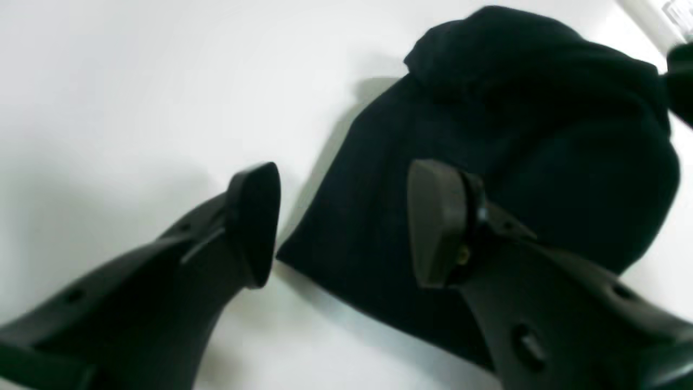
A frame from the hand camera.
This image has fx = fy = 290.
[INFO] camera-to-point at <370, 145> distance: 0.204 m
